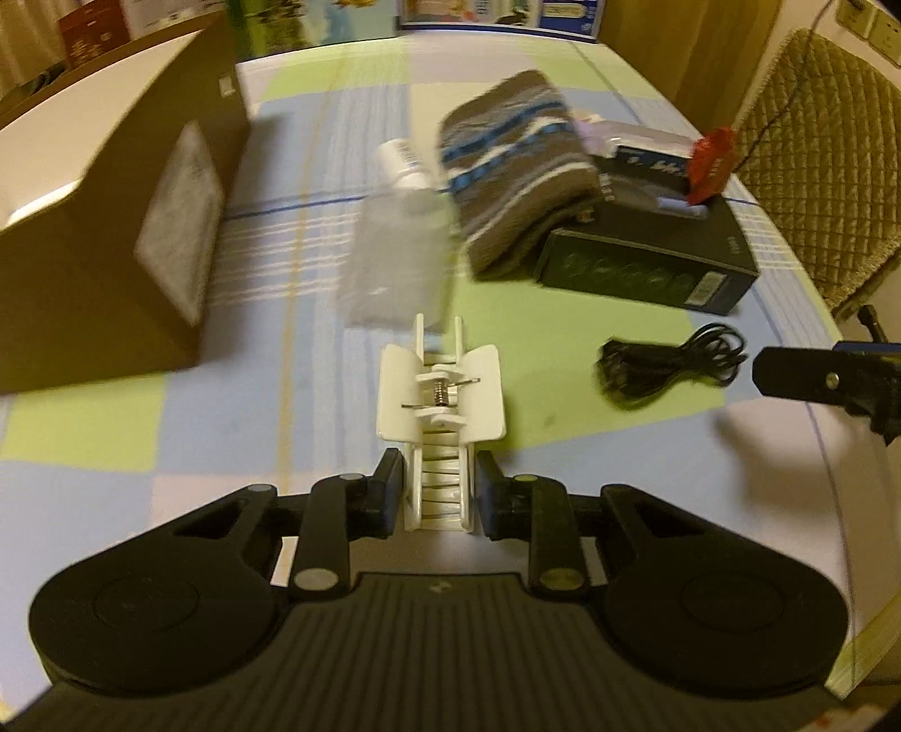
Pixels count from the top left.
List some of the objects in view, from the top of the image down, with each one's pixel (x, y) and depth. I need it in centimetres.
1. striped cloth: [515, 163]; 20.6 cm
2. red wrapper: [710, 165]; 18.3 cm
3. black box: [708, 264]; 18.6 cm
4. clear plastic bottle: [397, 267]; 22.7 cm
5. black coiled cable: [714, 353]; 18.6 cm

